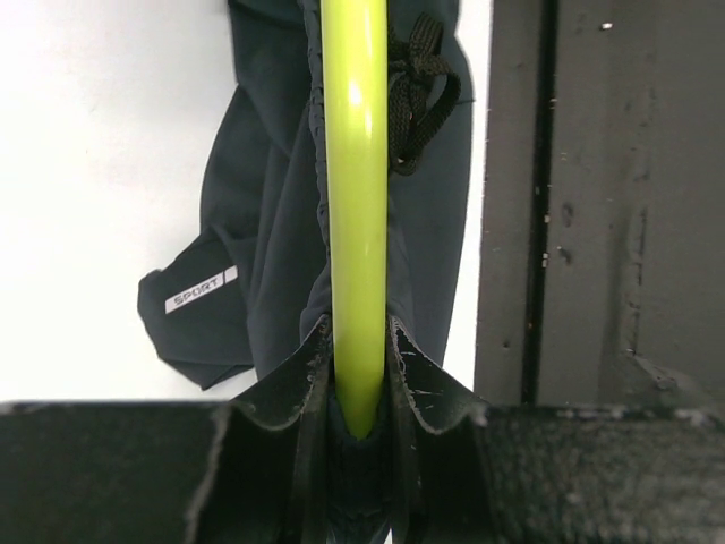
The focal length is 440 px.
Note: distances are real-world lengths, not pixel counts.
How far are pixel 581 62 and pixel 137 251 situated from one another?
13.49 inches

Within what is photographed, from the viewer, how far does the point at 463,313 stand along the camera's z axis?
12.05 inches

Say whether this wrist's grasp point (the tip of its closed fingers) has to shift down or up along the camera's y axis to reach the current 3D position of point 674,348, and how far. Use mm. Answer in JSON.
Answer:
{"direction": "down", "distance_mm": 29}

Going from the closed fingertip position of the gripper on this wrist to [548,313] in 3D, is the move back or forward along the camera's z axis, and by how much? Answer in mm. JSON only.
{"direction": "forward", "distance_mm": 146}

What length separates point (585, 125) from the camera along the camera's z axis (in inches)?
11.39

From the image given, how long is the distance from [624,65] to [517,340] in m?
0.194

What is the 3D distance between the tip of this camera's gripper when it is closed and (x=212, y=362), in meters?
0.183

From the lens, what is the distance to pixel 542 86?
30.1 centimetres

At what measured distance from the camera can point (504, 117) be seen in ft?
1.004

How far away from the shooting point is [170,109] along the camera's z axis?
330mm

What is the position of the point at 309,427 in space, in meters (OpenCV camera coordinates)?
(-0.009, 0.023, 0.067)

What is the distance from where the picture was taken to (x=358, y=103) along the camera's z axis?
8.6cm

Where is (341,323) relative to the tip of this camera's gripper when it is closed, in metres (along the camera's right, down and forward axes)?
(-0.004, -0.007, -0.046)

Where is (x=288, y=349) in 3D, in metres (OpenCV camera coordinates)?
(-0.042, 0.040, 0.238)

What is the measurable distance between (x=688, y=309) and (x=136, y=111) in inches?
16.23

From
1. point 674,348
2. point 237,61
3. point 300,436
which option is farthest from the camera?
point 237,61

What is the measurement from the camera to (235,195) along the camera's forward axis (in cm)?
30.3

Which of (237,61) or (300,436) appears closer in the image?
(300,436)

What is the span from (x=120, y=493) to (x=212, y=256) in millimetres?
277

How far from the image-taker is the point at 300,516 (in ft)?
0.207

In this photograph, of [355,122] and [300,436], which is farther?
[355,122]

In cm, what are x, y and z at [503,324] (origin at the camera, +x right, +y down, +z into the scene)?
(9.6, 3.4, 31.1)

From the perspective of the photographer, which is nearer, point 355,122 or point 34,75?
point 355,122

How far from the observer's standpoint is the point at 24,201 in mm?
350

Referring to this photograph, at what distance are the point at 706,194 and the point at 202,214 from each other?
1.104 ft

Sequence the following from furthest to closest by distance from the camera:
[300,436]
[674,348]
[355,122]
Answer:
[674,348] > [355,122] > [300,436]

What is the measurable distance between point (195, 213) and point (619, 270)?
0.980ft
